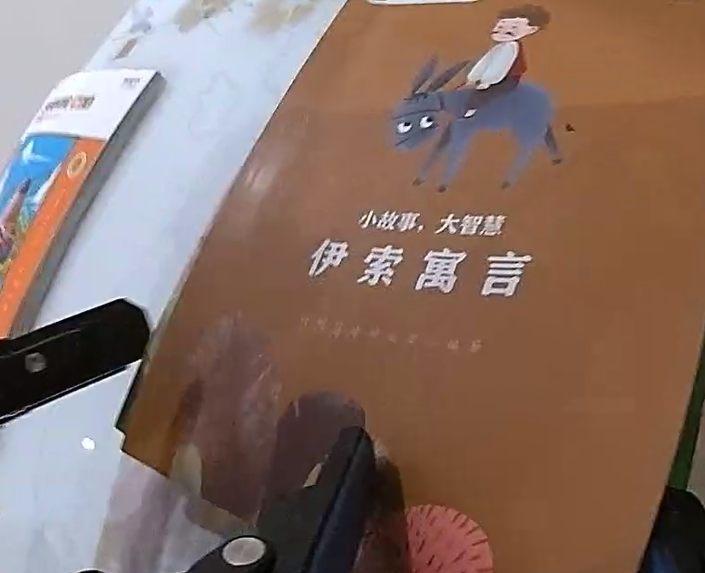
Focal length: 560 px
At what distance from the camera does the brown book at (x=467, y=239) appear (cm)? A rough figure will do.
I'd say 15 cm.
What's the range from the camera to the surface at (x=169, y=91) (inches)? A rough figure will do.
Around 14 in.
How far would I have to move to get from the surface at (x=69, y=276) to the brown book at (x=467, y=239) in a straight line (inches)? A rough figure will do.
Roughly 10 in in a straight line.
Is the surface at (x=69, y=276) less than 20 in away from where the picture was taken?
Yes.
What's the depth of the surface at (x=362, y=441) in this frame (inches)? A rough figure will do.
5 in from the camera.
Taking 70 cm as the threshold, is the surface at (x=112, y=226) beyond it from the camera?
No.
